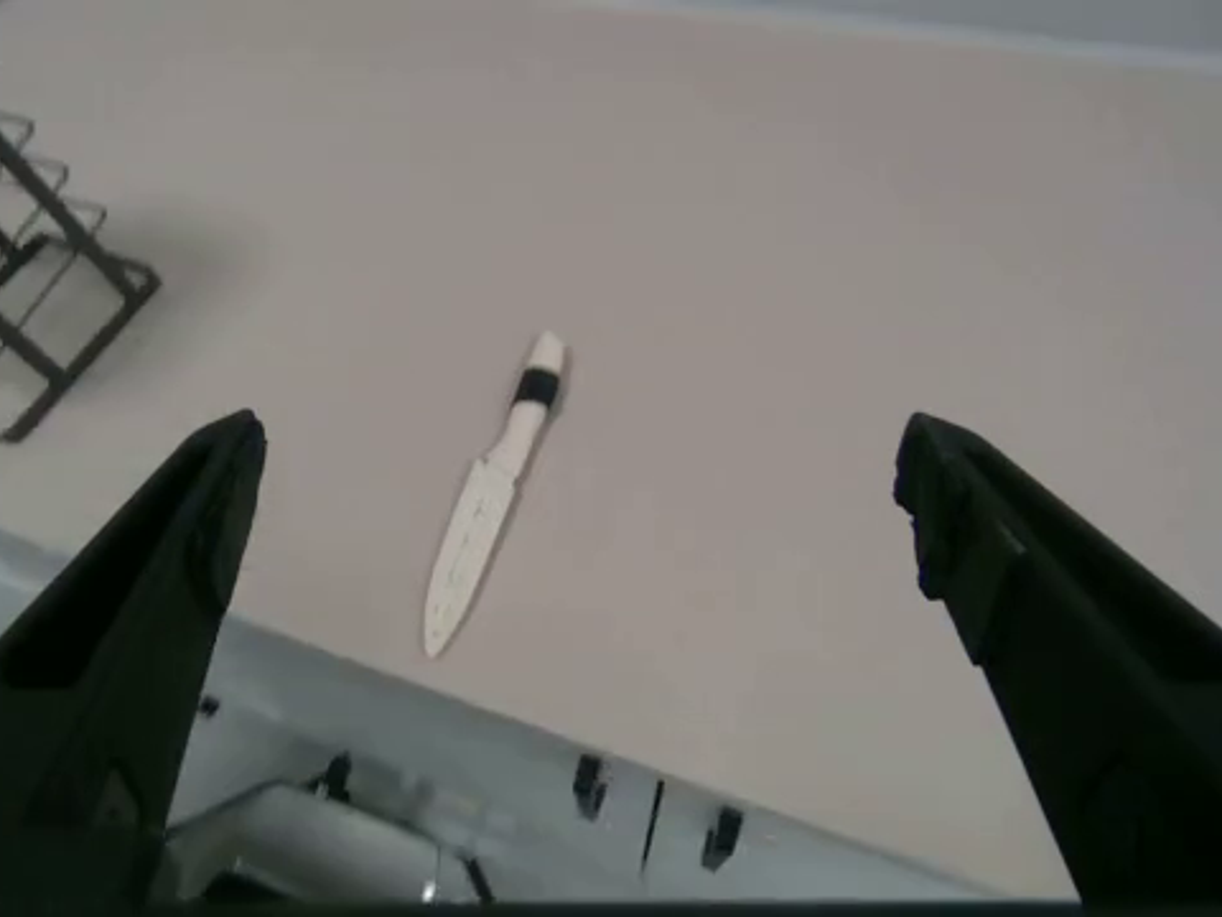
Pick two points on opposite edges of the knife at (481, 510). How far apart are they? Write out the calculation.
True size ≈ 18.9 cm
Endpoints: (425, 651), (552, 334)
Apparent size = √((552 - 425)² + (651 - 334)²) = 341 px
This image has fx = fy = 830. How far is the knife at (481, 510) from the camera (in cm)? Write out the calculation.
Distance from the camera = focal length × true size / apparent size = 830 × 18.9 / 341 = 46.0 cm
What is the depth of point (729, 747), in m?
0.369
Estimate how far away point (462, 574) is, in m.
0.414
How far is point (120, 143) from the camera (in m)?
0.614
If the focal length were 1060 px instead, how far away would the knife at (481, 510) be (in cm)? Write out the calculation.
Distance from the camera = focal length × true size / apparent size = 1060 × 18.9 / 341 = 58.8 cm
